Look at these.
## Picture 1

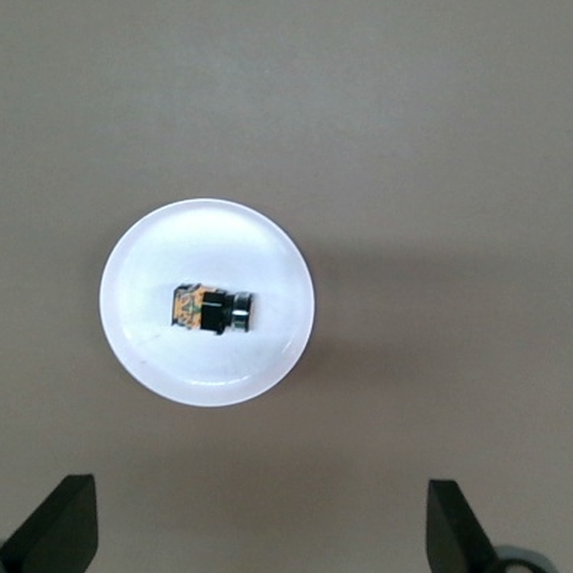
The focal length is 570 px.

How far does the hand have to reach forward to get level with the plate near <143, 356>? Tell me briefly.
The plate near <143, 356>: 34.3cm.

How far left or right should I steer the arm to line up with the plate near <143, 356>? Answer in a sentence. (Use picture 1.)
It's 13.0cm to the left.

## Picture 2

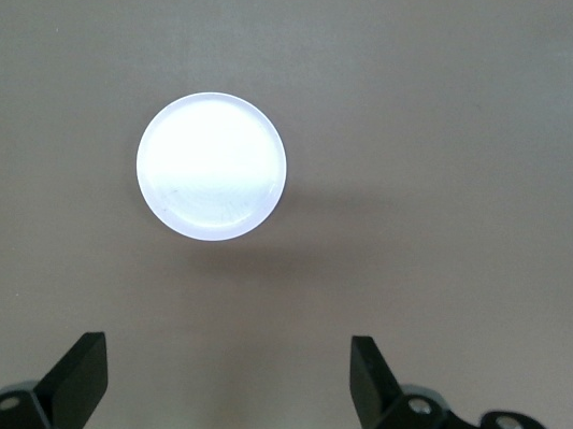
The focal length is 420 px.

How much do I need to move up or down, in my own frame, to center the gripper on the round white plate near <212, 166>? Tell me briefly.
Target offset 5.3cm up.

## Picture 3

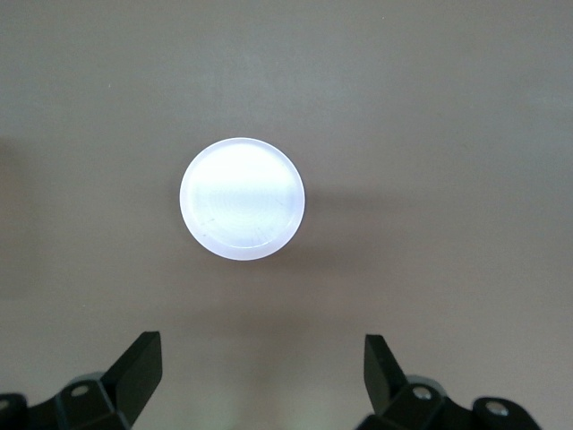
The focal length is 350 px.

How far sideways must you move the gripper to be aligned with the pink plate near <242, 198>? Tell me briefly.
Something like 5.6cm to the left.

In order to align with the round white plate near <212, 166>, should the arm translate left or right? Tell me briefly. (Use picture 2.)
The round white plate near <212, 166>? left.

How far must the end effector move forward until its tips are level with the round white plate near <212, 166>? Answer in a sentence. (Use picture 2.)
I'd say 37.1cm.

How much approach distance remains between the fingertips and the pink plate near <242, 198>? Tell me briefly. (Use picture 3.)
The pink plate near <242, 198>: 36.9cm.

